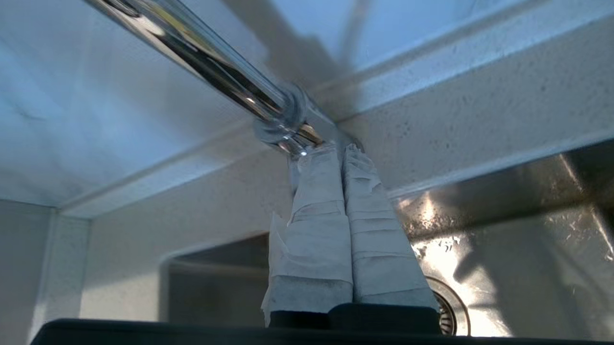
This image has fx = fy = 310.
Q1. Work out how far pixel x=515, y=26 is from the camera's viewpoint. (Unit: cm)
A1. About 26.0 cm

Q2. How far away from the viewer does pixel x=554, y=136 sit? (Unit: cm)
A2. About 24.2 cm

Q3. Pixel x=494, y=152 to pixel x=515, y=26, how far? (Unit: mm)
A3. About 109 mm

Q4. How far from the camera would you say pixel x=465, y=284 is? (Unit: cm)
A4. About 40.6 cm

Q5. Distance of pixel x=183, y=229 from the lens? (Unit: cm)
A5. About 41.2 cm

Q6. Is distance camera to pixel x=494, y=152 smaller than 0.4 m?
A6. Yes

